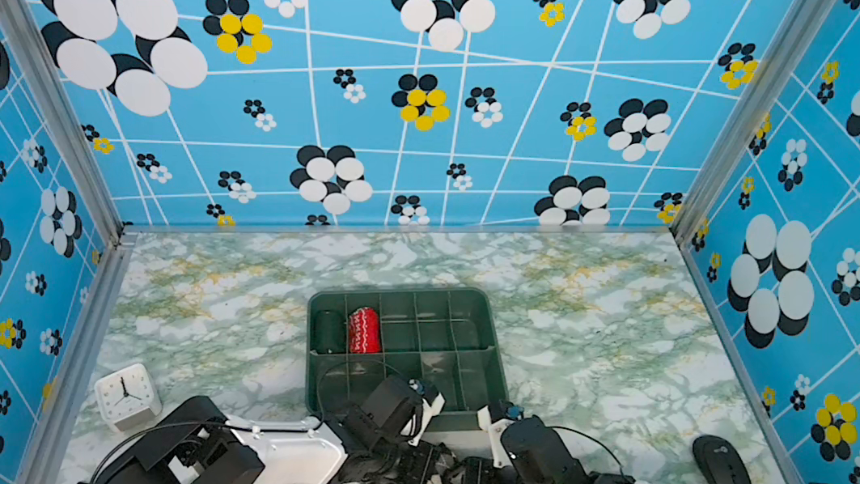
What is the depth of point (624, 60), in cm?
98.1
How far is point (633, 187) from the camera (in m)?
1.185
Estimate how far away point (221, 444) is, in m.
0.526
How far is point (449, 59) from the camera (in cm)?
98.8
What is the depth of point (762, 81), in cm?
97.2
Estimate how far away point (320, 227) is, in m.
1.266
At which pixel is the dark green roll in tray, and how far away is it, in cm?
(328, 328), 100.7 cm
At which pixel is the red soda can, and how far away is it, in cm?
(365, 324), 100.6 cm
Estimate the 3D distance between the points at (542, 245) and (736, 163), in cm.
37.0
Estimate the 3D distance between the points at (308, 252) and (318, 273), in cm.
5.6
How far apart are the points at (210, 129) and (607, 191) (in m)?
0.780
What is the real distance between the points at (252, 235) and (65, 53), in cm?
45.2
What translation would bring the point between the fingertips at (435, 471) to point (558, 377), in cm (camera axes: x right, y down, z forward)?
22.3, -12.3, 11.5
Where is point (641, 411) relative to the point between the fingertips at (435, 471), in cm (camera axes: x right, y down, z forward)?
34.7, -7.4, 7.7
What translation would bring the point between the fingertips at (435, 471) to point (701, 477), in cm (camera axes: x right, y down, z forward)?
40.0, 0.8, -0.2
